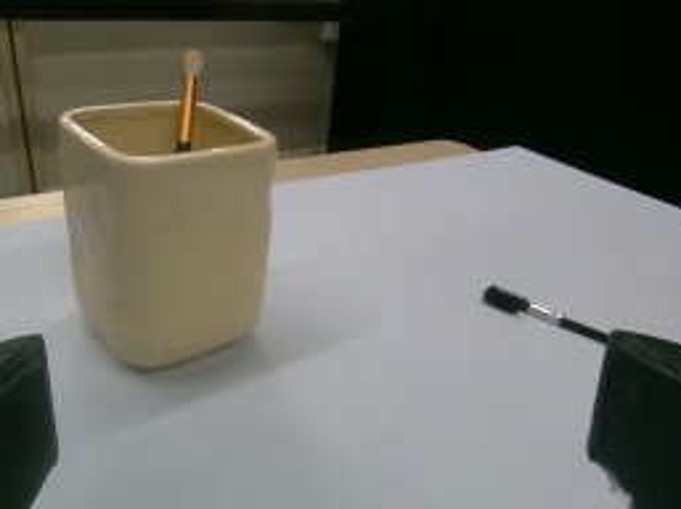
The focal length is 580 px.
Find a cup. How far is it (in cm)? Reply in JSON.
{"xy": [168, 210], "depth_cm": 23.6}
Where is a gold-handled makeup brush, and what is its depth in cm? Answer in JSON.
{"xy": [192, 59], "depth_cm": 29.4}
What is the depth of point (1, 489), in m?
0.071
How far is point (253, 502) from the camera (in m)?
0.228
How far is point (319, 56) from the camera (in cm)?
180.2
